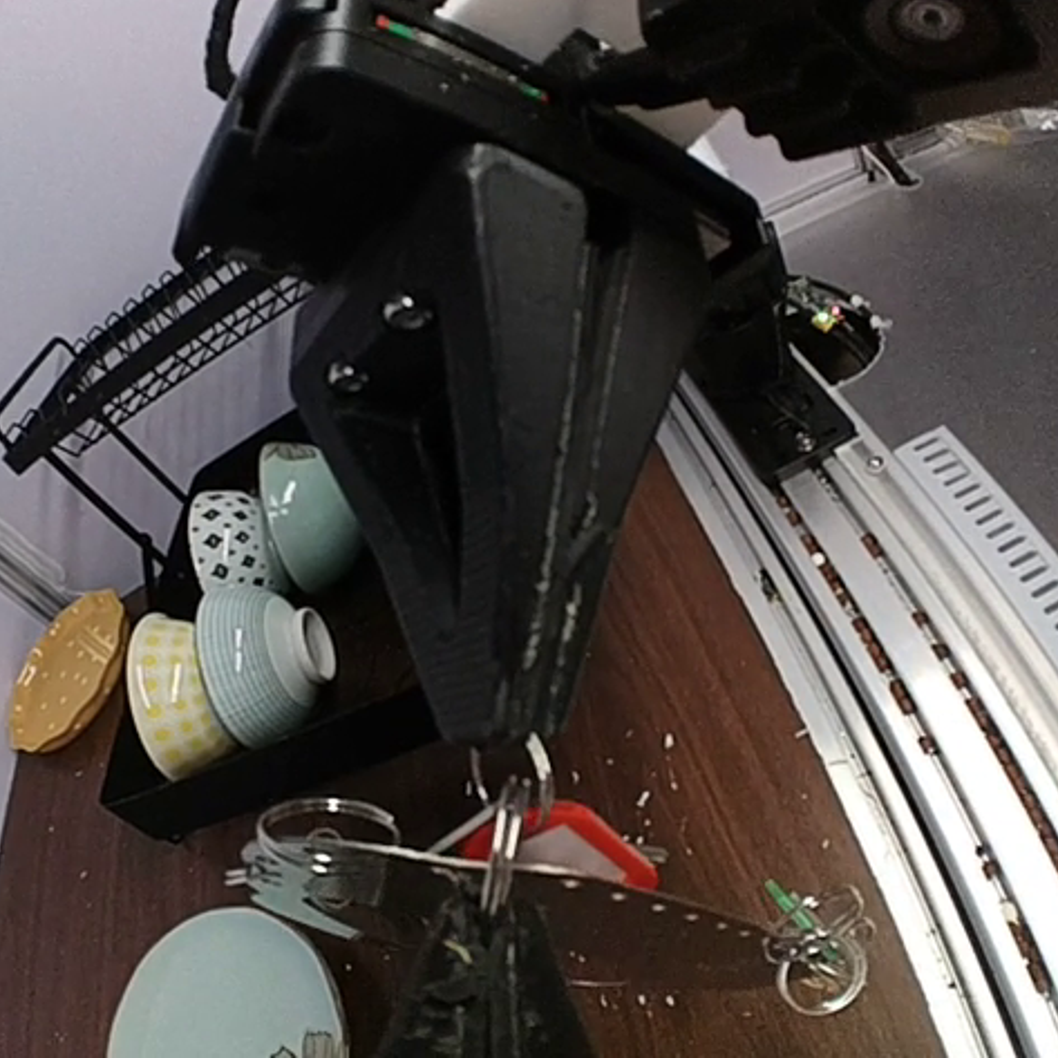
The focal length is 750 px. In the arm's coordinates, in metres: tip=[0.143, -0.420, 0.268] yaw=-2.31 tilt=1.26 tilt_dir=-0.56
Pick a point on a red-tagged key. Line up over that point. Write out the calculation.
Red-tagged key: pixel (582, 833)
Where the gripper would land: (778, 1045)
Gap right in the picture ≈ 0.011 m, after correcting for the viewing angle (in raw pixels, the point is left of the landing spot)
Gap up in the picture ≈ 0.016 m
Picture right, in the arm's axes = (cos(yaw), sin(yaw)) = (cos(-2.31), sin(-2.31)) = (-0.674, -0.739)
Picture up, in the arm's axes = (-sin(yaw), cos(yaw)) = (0.739, -0.674)
Move = gap right × picture right + gap up × picture up = 0.011 × (-0.674, -0.739) + 0.016 × (0.739, -0.674) = (0.004, -0.019) m
Target = tip + move = (0.143, -0.420) + (0.004, -0.019) = (0.147, -0.439) m
Length of the move = √(0.004² + (-0.019)²) = 0.019 m
Lined up to begin with (within 0.02 m)? 0.019 < 0.02, so yes
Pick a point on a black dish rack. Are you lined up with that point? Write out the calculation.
Black dish rack: pixel (209, 307)
Where the gripper would land: (778, 1045)
Gap right in the picture ≈ -0.199 m
Gap up in the picture ≈ 0.372 m
Picture right, in the arm's axes = (cos(yaw), sin(yaw)) = (cos(-2.31), sin(-2.31)) = (-0.674, -0.739)
Picture up, in the arm's axes = (-sin(yaw), cos(yaw)) = (0.739, -0.674)
Move = gap right × picture right + gap up × picture up = -0.199 × (-0.674, -0.739) + 0.372 × (0.739, -0.674) = (0.409, -0.104) m
Target = tip + move = (0.143, -0.420) + (0.409, -0.104) = (0.552, -0.524) m
Length of the move = √(0.409² + (-0.104)²) = 0.422 m
Lined up (within 0.02 m)? 0.422 ≥ 0.02, so no
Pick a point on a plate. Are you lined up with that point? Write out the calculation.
Plate: pixel (233, 985)
Where the gripper would land: (778, 1045)
Gap right in the picture ≈ -0.299 m
Gap up in the picture ≈ 0.049 m
Picture right, in the arm's axes = (cos(yaw), sin(yaw)) = (cos(-2.31), sin(-2.31)) = (-0.674, -0.739)
Picture up, in the arm's axes = (-sin(yaw), cos(yaw)) = (0.739, -0.674)
Move = gap right × picture right + gap up × picture up = -0.299 × (-0.674, -0.739) + 0.049 × (0.739, -0.674) = (0.238, 0.188) m
Target = tip + move = (0.143, -0.420) + (0.238, 0.188) = (0.381, -0.232) m
Length of the move = √(0.238² + 0.188²) = 0.303 m
Lined up (within 0.02 m)? 0.303 ≥ 0.02, so no
